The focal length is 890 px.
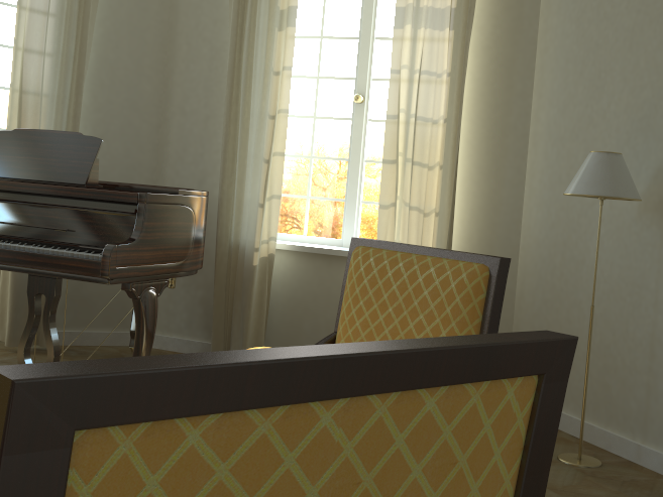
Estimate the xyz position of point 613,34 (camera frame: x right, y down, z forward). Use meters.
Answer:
(1.56, -1.19, 4.88)

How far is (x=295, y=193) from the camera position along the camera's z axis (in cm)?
650

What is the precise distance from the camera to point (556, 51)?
534 cm

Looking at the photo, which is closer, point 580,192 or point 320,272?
point 580,192

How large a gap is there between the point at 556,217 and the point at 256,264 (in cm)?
197

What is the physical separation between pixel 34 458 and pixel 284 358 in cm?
21

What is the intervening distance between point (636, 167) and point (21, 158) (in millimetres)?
3234

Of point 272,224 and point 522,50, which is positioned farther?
point 272,224

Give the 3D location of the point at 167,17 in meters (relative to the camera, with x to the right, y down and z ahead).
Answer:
(-1.20, -1.69, 6.49)

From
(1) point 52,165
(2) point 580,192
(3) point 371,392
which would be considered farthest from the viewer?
(1) point 52,165

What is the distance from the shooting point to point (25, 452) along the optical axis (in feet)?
2.02

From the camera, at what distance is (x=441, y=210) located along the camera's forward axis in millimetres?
5600

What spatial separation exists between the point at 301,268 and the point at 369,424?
17.4ft

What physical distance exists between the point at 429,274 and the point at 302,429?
1.93 meters

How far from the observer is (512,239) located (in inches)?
221

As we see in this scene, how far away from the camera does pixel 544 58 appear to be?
214 inches

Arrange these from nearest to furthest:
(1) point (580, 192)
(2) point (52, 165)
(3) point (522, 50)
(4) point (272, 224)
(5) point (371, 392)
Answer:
(5) point (371, 392), (1) point (580, 192), (2) point (52, 165), (3) point (522, 50), (4) point (272, 224)

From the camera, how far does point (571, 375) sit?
5.09m

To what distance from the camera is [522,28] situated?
555 cm

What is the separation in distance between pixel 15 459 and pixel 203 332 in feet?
19.3

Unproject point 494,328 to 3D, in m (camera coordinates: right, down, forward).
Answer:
(0.46, 0.23, 2.55)

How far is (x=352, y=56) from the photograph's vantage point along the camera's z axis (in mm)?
6313

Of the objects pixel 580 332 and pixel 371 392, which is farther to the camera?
pixel 580 332
